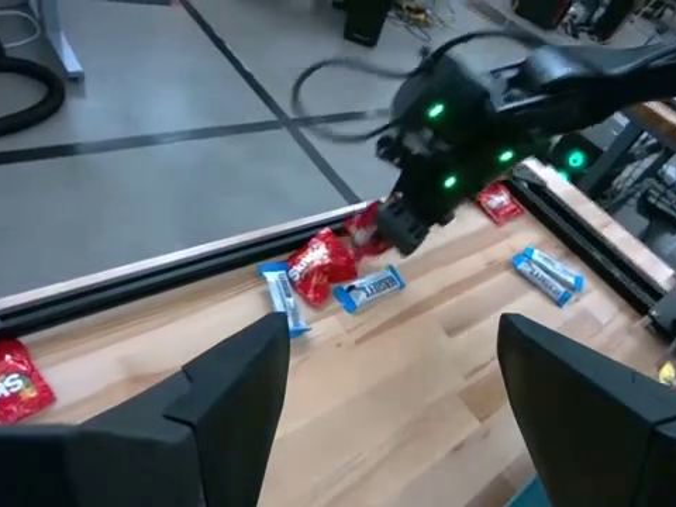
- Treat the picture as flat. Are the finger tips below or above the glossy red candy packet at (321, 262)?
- below
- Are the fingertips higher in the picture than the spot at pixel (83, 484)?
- yes
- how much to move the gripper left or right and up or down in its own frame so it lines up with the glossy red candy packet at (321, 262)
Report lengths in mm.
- left: 52 mm; down: 128 mm
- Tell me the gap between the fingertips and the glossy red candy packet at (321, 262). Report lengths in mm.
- about 415 mm
